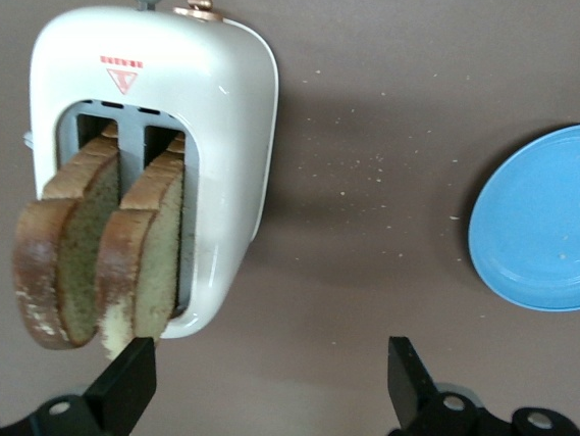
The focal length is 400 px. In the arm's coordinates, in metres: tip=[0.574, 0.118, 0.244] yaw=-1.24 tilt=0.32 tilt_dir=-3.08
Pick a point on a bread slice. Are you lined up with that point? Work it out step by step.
Bread slice: at (60, 227)
Spot straight below the gripper: (308, 160)
Error right in the image ≈ -0.106 m
Error up in the image ≈ 0.036 m (as if seen from straight overhead; perspective puts the point's pixel below the landing spot)
Image right, in the arm's axes = (cos(yaw), sin(yaw)) = (cos(-1.24), sin(-1.24)) = (0.325, -0.946)
Image up, in the arm's axes = (-sin(yaw), cos(yaw)) = (0.946, 0.325)
Move = error right × image right + error up × image up = -0.106 × (0.325, -0.946) + 0.036 × (0.946, 0.325) = (0.000, 0.112) m
Goal = tip + move = (0.574, 0.118) + (0.000, 0.112) = (0.574, 0.230) m
Length of the move = √(0.000² + 0.112²) = 0.112 m
Lined up (within 0.02 m)? 0.112 ≥ 0.02, so no
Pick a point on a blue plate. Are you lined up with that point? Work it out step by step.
Blue plate: at (544, 226)
Spot straight below the gripper: (308, 160)
Error right in the image ≈ 0.238 m
Error up in the image ≈ -0.066 m
Image right, in the arm's axes = (cos(yaw), sin(yaw)) = (cos(-1.24), sin(-1.24)) = (0.325, -0.946)
Image up, in the arm's axes = (-sin(yaw), cos(yaw)) = (0.946, 0.325)
Move = error right × image right + error up × image up = 0.238 × (0.325, -0.946) + (-0.066) × (0.946, 0.325) = (0.015, -0.247) m
Goal = tip + move = (0.574, 0.118) + (0.015, -0.247) = (0.589, -0.129) m
Length of the move = √(0.015² + (-0.247)²) = 0.247 m
Lined up (within 0.02 m)? 0.247 ≥ 0.02, so no
